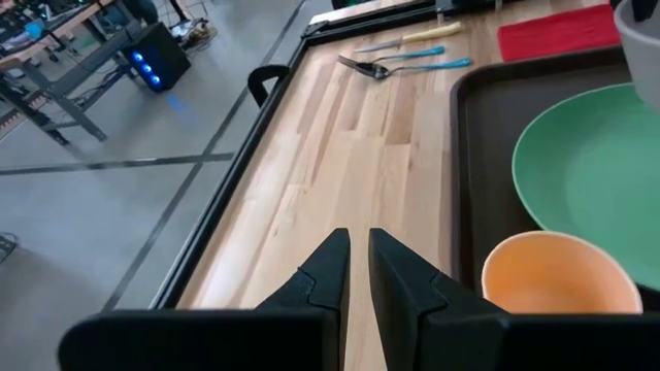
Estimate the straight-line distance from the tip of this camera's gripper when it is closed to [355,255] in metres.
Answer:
0.294

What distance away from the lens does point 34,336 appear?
1708 millimetres

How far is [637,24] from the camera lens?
0.245 m

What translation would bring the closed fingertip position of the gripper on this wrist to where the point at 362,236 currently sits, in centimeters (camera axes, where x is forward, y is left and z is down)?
(30.0, -2.7, 4.0)

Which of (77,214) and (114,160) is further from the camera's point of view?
(114,160)

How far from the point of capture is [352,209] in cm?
44.3

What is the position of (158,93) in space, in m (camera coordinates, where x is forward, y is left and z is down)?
(3.400, 1.785, -0.976)

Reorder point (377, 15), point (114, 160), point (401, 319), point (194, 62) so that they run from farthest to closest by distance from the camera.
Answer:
point (194, 62)
point (114, 160)
point (377, 15)
point (401, 319)

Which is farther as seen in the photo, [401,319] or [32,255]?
[32,255]

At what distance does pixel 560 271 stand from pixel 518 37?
0.465m

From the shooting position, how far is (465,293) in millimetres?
66

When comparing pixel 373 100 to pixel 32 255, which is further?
pixel 32 255

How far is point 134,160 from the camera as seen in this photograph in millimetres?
2634

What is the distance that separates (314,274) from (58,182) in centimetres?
355.4

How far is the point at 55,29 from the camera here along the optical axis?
8.738ft

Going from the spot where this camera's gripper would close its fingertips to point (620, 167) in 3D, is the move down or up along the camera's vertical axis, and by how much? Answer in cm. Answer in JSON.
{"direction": "up", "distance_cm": 4.1}

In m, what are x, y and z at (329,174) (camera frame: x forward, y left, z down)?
(0.501, 0.004, -0.020)

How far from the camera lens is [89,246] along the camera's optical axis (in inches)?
81.46

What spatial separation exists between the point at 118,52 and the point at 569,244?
13.079 feet

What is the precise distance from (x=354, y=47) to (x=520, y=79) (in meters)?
0.370

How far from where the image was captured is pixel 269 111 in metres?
0.661

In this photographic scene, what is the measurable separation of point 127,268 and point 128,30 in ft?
8.405

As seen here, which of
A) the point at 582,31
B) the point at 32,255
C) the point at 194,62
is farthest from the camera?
the point at 194,62

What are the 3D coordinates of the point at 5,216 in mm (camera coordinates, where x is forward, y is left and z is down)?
(2665, 2634, 231)

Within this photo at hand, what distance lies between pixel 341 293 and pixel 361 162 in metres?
0.432

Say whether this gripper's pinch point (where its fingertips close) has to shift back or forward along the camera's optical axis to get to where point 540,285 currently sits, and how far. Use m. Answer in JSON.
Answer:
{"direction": "forward", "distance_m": 0.159}

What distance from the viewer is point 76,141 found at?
3228 millimetres
